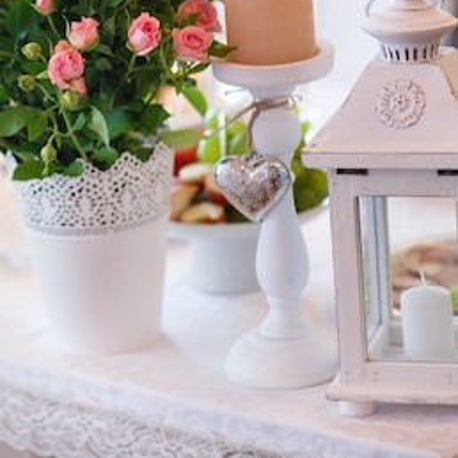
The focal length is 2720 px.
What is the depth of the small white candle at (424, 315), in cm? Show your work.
Edges: (421, 268), (427, 361)
Actual size ≈ 6.9 cm
Size in pixels = √((427 − 421)² + (361 − 268)²) = 93 px
Depth = focal length × actual size ÷ size in pixels = 2720 × 6.9 ÷ 93 = 201.8 cm
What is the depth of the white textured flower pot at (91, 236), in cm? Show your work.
Edges: (124, 154), (122, 353)
Actual size ≈ 15.7 cm
Size in pixels = √((124 − 122)² + (353 − 154)²) = 199 px
Depth = focal length × actual size ÷ size in pixels = 2720 × 15.7 ÷ 199 = 214.6 cm
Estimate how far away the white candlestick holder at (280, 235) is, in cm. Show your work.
Edges: (274, 66), (278, 388)
Actual size ≈ 24.6 cm
Size in pixels = √((278 − 274)² + (388 − 66)²) = 322 px
Depth = focal length × actual size ÷ size in pixels = 2720 × 24.6 ÷ 322 = 207.8 cm
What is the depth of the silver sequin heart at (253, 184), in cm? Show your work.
Edges: (221, 158), (275, 206)
Actual size ≈ 5.4 cm
Size in pixels = √((275 − 221)² + (206 − 158)²) = 72 px
Depth = focal length × actual size ÷ size in pixels = 2720 × 5.4 ÷ 72 = 204.0 cm
